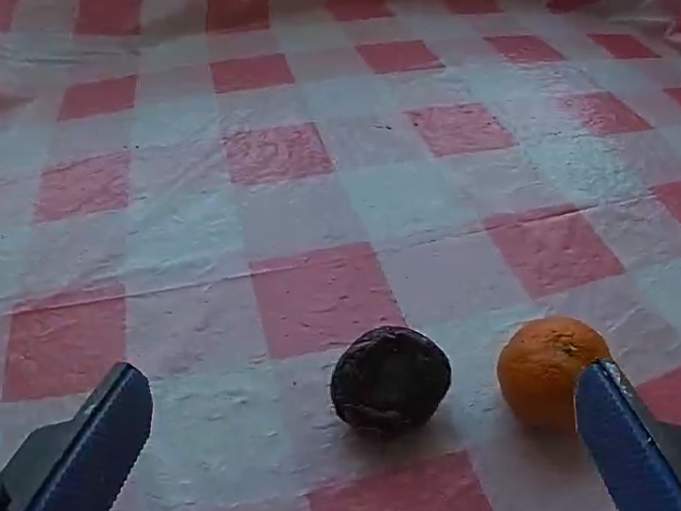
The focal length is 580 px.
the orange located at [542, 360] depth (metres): 0.18
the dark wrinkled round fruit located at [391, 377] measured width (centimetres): 4
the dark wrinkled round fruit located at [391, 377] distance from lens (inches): 7
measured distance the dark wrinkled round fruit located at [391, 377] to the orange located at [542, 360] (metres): 0.05
